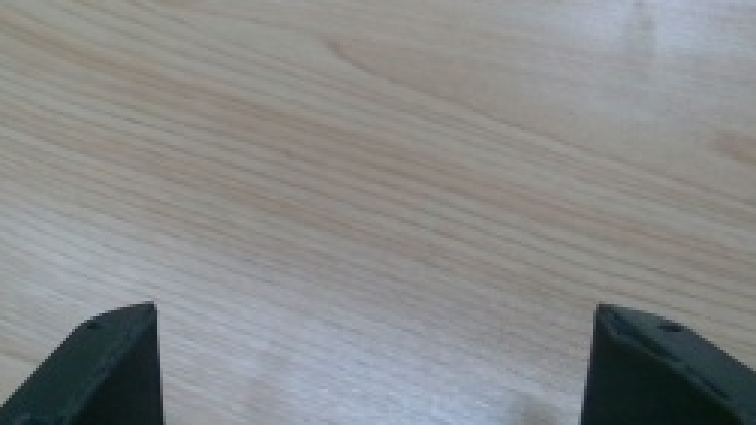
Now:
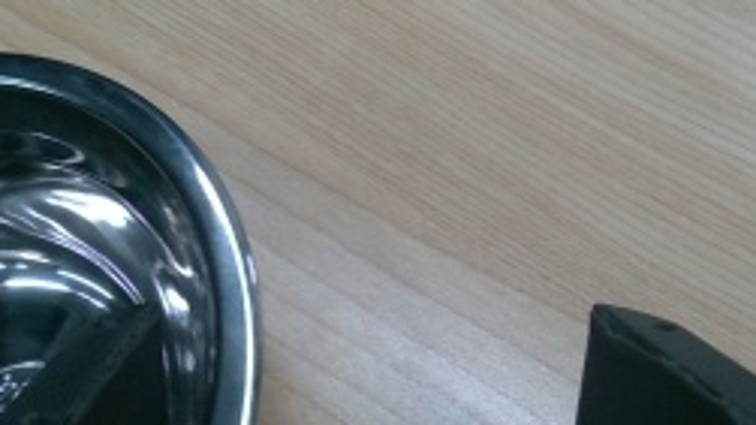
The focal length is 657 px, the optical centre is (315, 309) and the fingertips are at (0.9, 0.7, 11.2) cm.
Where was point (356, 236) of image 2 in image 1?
out of view
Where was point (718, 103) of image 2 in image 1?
[147, 93]
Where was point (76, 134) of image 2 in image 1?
out of view
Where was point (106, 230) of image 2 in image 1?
out of view
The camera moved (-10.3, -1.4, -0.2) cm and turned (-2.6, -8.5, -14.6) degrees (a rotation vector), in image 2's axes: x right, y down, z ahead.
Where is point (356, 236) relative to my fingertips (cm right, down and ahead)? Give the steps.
Match in image 1: out of view, so can't triangulate
Estimated depth ≈ 16.0 cm
Right of the camera = (x - centre x) × depth / focal length = (356 - 315) × 16.0 / 657 = 1.0 cm
Down from the camera = (y - centre y) × depth / focal length = (236 - 309) × 16.0 / 657 = -1.8 cm
Offset = (right, down, depth) - fingertips = (1.0, -1.8, 16.0) - (0.9, 0.7, 11.2) = (0.1, -2.5, 4.8) cm
Would closing now pinch that exact spot? no
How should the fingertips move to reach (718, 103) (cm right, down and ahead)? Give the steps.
Match in image 1: (147, 93)
Lens distortion: small
Corrected for the turn = (147, 93) rotated by (2.6, 8.5, 14.6) degrees = (308, 41)
Parallax in x = 308 - 718 = -410 px
Pixels from centre = 308 - 315 = -7 px
Depth = (focal length × move right - pixels from centre × move ahead) / parallax = (657 × (-10.3) - (-7) × (-0.2)) / (-410) = (-6767.1 - 1.4) / (-410) = -6768.5 / (-410) = 16.5 cm
Right of the camera = (x - centre x) × depth / focal length = (718 - 315) × 16.5 / 657 = 10.1 cm
Down from the camera = (y - centre y) × depth / focal length = (103 - 309) × 16.5 / 657 = -5.2 cm
Offset = (right, down, depth) - fingertips = (10.1, -5.2, 16.5) - (0.9, 0.7, 11.2) = (9.2, -5.9, 5.3) cm
Would closing now pinch that exact spot? no
